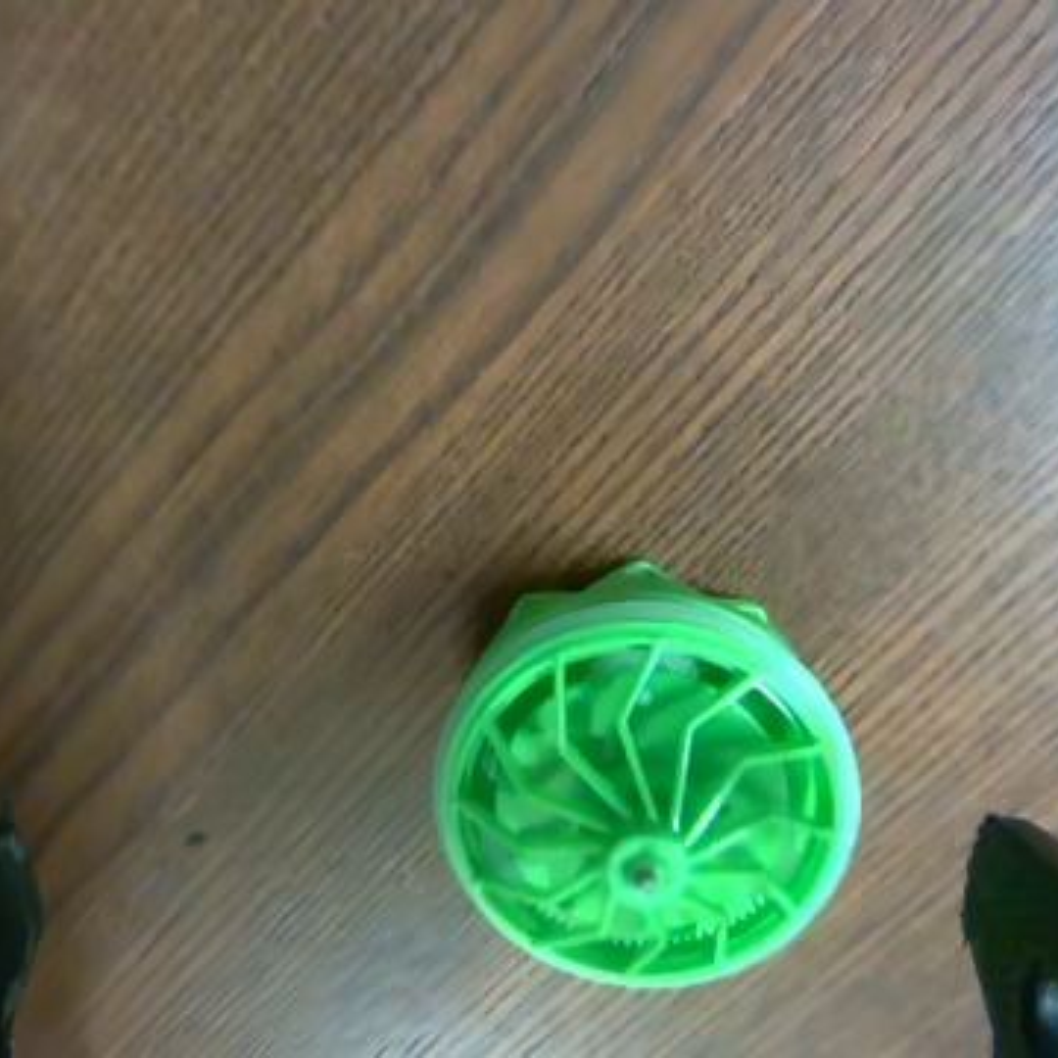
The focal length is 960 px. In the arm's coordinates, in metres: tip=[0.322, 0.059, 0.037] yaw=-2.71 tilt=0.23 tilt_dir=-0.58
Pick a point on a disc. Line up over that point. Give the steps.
Disc: pixel (648, 771)
Going straight down, the gripper lands at: (498, 771)
Offset right in the image ≈ 0.018 m
Offset up in the image ≈ 0.003 m
Image right, in the arm's axes = (cos(yaw), sin(yaw)) = (cos(-2.71), sin(-2.71)) = (-0.908, -0.418)
Image up, in the arm's axes = (-sin(yaw), cos(yaw)) = (0.418, -0.908)
Move = offset right × image right + offset up × image up = 0.018 × (-0.908, -0.418) + 0.003 × (0.418, -0.908) = (-0.015, -0.010) m
Goal = tip + move = (0.322, 0.059) + (-0.015, -0.010) = (0.307, 0.049) m
Distance to move = √((-0.015)² + (-0.010)²) = 0.018 m
Lined up already (within 0.02 m)? 0.018 < 0.02, so yes
